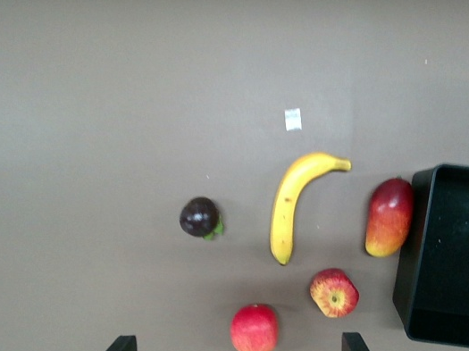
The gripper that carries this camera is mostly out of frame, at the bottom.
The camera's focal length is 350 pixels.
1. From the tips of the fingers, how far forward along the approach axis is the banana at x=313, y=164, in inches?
14.2in
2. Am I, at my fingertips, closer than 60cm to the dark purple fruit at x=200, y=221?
yes
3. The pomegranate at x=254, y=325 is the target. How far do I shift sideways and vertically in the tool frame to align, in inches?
left: 0.2in, down: 5.5in
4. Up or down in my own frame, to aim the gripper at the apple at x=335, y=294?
down
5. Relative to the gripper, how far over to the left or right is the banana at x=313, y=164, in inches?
right: 3.3in
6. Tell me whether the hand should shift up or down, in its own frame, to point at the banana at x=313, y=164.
up
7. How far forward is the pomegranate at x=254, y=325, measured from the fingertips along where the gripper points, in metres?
0.345m
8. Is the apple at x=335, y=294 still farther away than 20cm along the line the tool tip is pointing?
yes
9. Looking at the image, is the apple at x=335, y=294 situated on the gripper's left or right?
right
